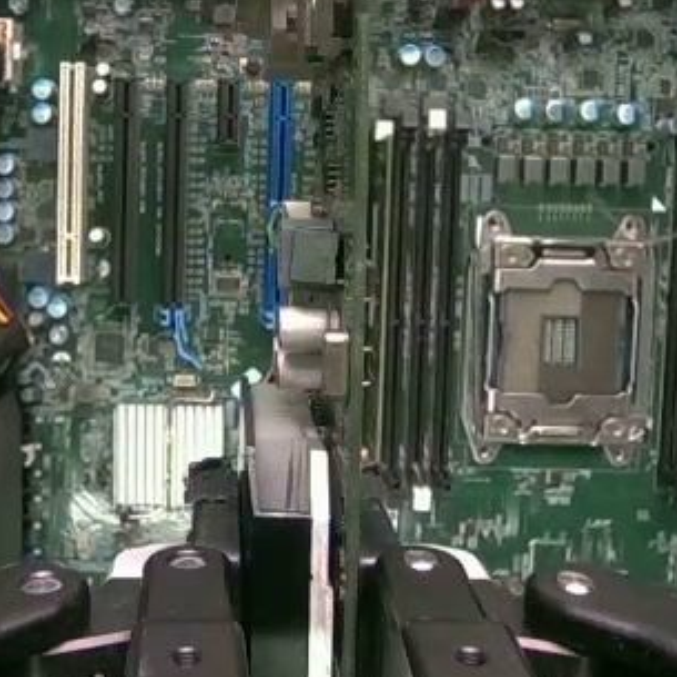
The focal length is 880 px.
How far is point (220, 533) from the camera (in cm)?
12.7
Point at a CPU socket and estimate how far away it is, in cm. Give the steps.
Position in the image: (560, 307)
Endpoints: (556, 442), (560, 240)
Size in pixels = √((560 − 556)² + (442 − 240)²) = 202 px
True size ≈ 8.1 cm
Distance = focal length × true size / size in pixels = 880 × 8.1 / 202 = 35.3 cm
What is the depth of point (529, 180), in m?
0.344
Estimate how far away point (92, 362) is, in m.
0.351
